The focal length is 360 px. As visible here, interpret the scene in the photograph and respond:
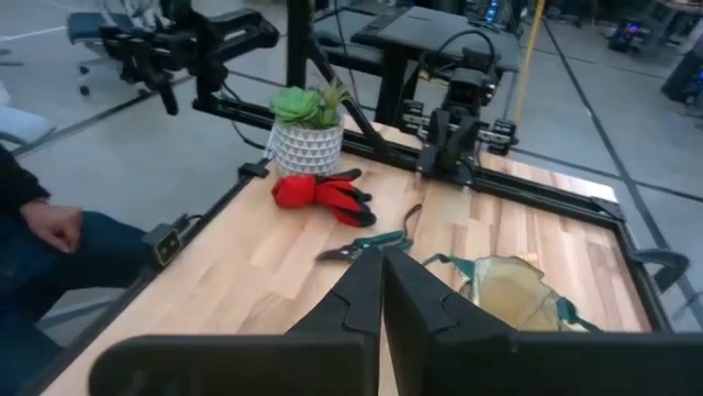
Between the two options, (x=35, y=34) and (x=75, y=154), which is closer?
(x=75, y=154)

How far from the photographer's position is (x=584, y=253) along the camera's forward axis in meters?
0.666

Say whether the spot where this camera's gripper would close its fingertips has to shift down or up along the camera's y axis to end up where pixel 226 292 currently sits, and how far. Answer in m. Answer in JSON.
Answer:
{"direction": "down", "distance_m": 0.113}

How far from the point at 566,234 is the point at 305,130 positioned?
1.800ft

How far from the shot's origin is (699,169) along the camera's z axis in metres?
2.857

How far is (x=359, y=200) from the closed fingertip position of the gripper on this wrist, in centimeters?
51.4

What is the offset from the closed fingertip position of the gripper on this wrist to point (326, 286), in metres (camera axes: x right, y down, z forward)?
(-0.043, 0.112, 0.426)

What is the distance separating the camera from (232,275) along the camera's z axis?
0.531 metres

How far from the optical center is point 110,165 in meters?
1.994

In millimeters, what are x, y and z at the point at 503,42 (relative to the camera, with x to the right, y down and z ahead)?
(561, -569, 1276)

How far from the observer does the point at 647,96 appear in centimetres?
411.8

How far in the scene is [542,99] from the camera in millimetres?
3661

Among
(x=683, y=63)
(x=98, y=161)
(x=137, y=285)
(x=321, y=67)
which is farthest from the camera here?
(x=683, y=63)

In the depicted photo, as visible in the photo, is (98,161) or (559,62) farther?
(559,62)

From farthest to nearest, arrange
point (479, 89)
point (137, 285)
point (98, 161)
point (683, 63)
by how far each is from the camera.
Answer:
point (683, 63) → point (98, 161) → point (479, 89) → point (137, 285)

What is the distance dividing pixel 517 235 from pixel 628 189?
2489 millimetres

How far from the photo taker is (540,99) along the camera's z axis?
3658 millimetres

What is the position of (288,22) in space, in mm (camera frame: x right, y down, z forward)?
(-118, -348, 696)

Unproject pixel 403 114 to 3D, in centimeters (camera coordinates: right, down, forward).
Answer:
(9.4, -14.5, 60.7)

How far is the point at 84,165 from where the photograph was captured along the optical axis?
1965mm

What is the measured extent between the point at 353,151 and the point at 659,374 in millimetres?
803

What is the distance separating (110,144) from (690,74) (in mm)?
5637

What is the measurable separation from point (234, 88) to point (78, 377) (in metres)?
2.898

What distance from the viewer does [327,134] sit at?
652 millimetres

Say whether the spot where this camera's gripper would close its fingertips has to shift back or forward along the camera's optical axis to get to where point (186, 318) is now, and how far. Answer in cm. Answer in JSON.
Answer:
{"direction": "forward", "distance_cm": 35.9}

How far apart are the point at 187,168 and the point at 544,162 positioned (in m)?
2.494

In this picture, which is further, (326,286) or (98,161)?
(98,161)
